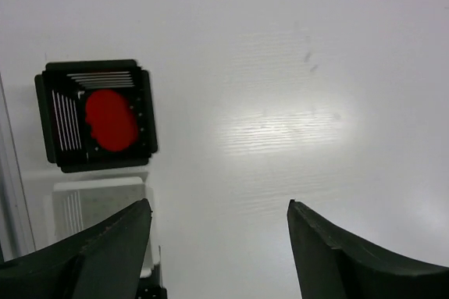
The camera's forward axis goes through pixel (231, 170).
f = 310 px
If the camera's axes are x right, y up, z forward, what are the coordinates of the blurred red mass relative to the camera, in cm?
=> (-11.9, 4.8, 29.9)
